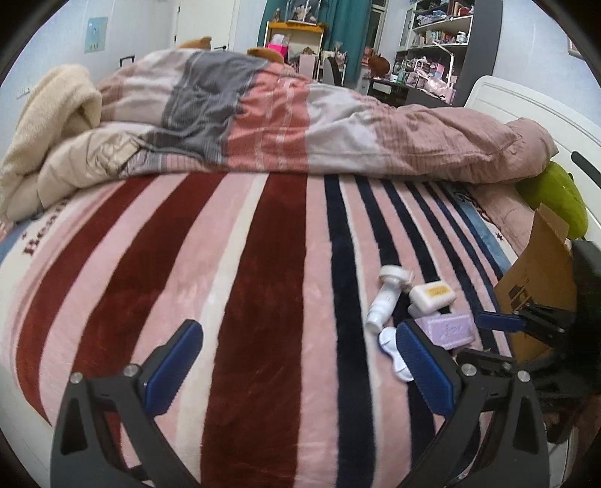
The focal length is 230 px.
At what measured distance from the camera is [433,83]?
42.69 inches

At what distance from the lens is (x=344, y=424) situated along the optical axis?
0.150 metres

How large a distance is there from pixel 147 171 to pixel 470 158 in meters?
0.715

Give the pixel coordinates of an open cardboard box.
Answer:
(541, 285)

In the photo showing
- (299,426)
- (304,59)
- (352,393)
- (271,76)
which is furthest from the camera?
(304,59)

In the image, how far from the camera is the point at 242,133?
15.42 inches

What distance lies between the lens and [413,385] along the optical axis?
0.180m

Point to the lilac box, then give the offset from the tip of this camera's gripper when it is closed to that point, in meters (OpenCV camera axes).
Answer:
(449, 330), offset (0.154, 0.044, 0.061)

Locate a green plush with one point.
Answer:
(556, 203)

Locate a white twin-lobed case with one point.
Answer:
(394,349)

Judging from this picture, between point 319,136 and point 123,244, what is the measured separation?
0.389 metres

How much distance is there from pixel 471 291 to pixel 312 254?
0.260 meters

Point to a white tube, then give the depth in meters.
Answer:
(381, 306), 0.225 meters

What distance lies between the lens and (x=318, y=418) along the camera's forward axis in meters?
0.152

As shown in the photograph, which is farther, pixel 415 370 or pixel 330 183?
pixel 330 183

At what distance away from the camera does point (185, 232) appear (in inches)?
10.82

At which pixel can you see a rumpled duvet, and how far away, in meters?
(301, 124), 0.414 meters

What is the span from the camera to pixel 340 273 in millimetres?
272

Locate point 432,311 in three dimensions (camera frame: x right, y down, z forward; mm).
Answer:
(154, 67, 230)

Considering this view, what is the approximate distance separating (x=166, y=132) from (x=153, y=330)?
0.402 metres

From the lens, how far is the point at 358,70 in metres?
2.002

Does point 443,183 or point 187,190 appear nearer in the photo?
point 187,190

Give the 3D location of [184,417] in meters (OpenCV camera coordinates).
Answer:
(-0.092, 0.130, 0.132)
